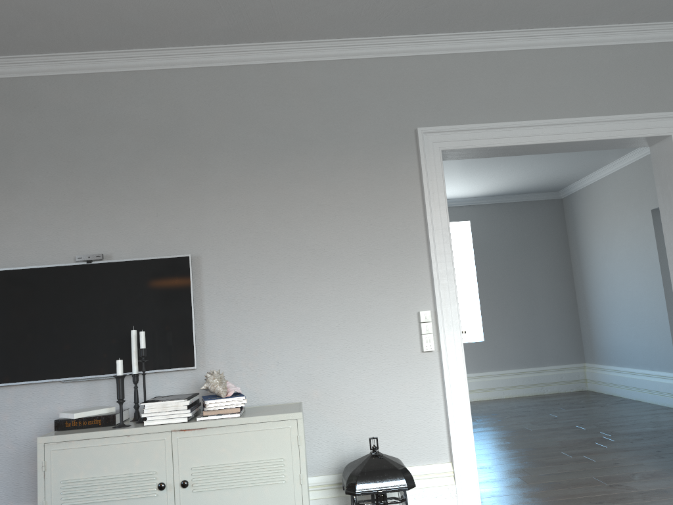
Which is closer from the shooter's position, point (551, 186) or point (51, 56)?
point (51, 56)

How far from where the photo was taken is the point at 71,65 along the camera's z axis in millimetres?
3261

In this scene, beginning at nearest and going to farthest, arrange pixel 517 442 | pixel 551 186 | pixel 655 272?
pixel 517 442
pixel 655 272
pixel 551 186

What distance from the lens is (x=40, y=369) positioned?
119 inches

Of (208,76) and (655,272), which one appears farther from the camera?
(655,272)

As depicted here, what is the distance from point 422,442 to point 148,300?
1.64 metres

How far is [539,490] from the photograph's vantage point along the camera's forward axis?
366 centimetres

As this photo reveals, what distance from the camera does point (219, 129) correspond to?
3290mm

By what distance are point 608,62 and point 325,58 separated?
1.69 meters

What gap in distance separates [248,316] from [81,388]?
94cm

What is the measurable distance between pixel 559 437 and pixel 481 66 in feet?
11.1

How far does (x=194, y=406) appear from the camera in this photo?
2731 millimetres

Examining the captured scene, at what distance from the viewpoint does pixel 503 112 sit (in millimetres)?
3403

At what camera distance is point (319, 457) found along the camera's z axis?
3.07m

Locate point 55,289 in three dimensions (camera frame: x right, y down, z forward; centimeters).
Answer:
(-148, 22, 308)

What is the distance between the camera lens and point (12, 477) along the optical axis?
2974mm

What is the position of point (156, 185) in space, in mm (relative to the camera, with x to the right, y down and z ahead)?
(-995, -352, 3227)

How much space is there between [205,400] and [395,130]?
1.80 m

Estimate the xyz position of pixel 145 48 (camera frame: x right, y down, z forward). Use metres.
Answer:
(-1.06, -1.11, 3.24)

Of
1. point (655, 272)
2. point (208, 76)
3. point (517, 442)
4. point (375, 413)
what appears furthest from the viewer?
point (655, 272)

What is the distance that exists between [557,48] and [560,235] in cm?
513

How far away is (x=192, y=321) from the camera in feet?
10.2

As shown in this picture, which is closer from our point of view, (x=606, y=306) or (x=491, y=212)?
(x=606, y=306)
